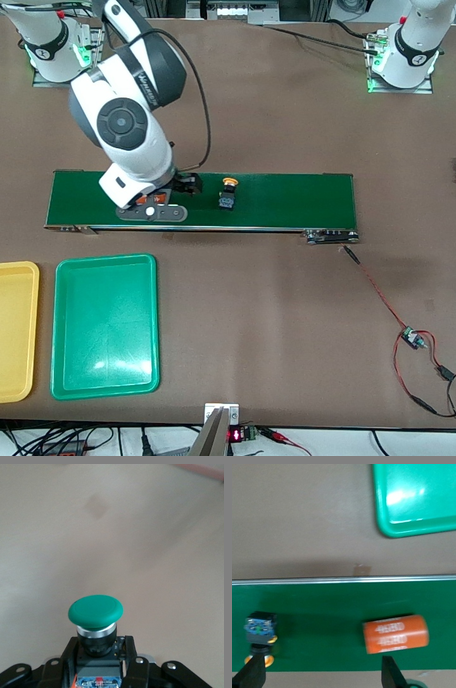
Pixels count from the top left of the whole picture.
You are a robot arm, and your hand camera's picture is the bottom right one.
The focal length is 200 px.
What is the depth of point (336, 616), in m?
0.298
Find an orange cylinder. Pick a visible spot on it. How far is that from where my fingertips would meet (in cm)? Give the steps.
Where the fingertips would meet: at (325, 660), depth ≈ 16.4 cm
Orange cylinder: at (395, 634), depth ≈ 27.1 cm
Ahead = object depth − fingertip depth = 27.1 − 16.4 = 10.7 cm
Right of the fingertips ≈ 8.9 cm
Down from the fingertips ≈ 0.3 cm
Total distance = √(ahead² + right² + down²) = √(10.7² + 8.9² + 0.3²) = 13.9 cm
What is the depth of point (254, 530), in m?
0.335
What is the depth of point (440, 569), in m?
0.343
